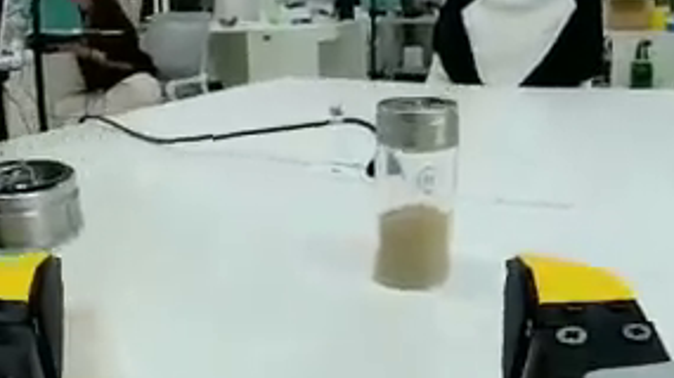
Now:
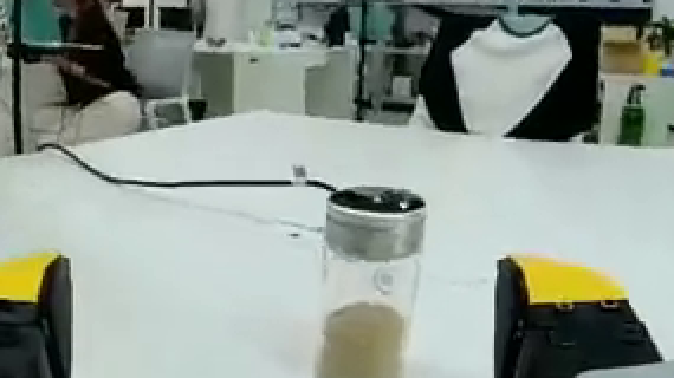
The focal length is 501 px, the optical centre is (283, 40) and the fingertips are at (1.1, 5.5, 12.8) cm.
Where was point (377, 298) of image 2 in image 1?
[421, 199]
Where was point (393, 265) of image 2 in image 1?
[435, 160]
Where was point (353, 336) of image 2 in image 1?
[404, 233]
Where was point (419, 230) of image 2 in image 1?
[455, 128]
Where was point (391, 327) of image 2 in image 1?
[436, 223]
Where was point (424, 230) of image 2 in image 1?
[458, 132]
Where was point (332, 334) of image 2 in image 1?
[385, 233]
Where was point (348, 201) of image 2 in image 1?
[394, 105]
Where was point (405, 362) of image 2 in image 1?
[451, 256]
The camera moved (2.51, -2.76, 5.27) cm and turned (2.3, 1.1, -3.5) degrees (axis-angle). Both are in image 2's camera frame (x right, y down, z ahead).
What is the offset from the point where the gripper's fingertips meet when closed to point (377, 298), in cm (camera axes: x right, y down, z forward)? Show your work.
In image 1: (421, 199)
Lens distortion: too large to triangulate
Depth by eye ≈ 23.6 cm
Right of the camera ≈ 4.9 cm
Down from the camera ≈ 13.7 cm
From the fingertips = (right, down, depth) - fingertips = (4.9, 13.7, 23.6) - (1.1, 5.5, 12.8) = (3.8, 8.2, 10.8) cm
If I closed now, would that point be between the fingertips? no
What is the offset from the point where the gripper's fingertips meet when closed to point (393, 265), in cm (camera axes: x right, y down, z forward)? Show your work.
In image 1: (435, 160)
Lens distortion: too large to triangulate
Depth by eye ≈ 23.5 cm
Right of the camera ≈ 5.7 cm
Down from the camera ≈ 11.7 cm
From the fingertips = (right, down, depth) - fingertips = (5.7, 11.7, 23.5) - (1.1, 5.5, 12.8) = (4.6, 6.2, 10.7) cm
If I closed now, would that point be between the fingertips? no
